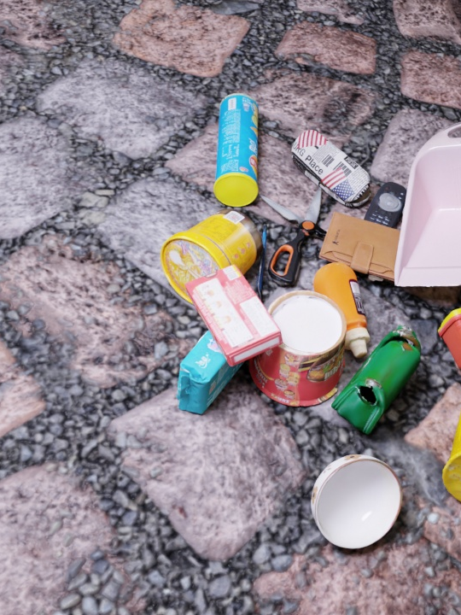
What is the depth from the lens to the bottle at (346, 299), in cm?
115.3
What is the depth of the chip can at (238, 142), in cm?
132.0
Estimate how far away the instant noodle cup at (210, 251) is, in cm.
114.6
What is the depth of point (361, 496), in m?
0.933
